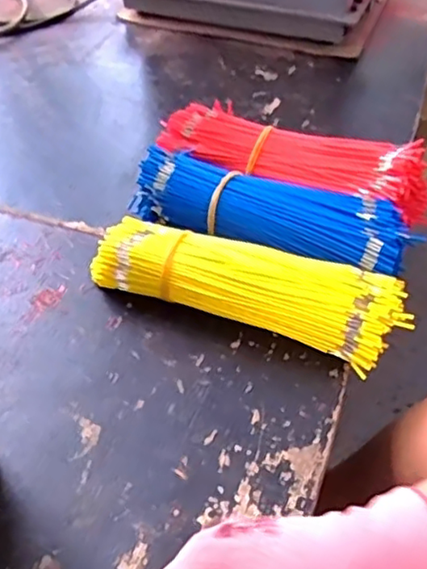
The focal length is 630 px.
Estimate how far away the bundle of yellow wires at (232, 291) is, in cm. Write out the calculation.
Edges: (112, 225), (412, 328)
Real size ≈ 25.6 cm
Size in pixels = sqrt((412 - 112)^2 + (328 - 225)^2) = 317 px
Depth = focal length * real size / size in pixels = 630 * 25.6 / 317 = 50.9 cm
